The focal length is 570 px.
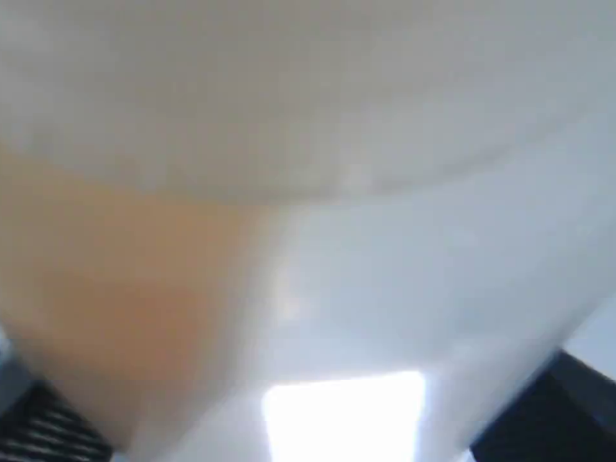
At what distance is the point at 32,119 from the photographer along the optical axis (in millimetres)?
222

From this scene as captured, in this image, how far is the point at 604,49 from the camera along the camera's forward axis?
25.5 centimetres

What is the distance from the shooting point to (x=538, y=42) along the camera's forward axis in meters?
0.252

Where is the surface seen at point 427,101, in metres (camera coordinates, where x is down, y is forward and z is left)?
(-0.055, 0.243, -0.050)

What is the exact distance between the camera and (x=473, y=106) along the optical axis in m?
0.245

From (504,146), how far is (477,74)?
0.034 metres

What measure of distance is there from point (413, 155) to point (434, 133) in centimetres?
1.4

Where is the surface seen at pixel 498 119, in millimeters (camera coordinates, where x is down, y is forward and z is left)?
(-47, 245, -81)

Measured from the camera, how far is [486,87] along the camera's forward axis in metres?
0.247

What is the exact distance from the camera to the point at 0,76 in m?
0.226

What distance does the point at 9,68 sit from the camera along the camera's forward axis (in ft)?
0.746

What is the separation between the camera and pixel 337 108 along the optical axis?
9.24 inches

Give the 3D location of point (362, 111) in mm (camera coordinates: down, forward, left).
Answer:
(-49, 237, -23)

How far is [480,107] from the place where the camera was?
24.5cm

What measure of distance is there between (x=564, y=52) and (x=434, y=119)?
6.7cm
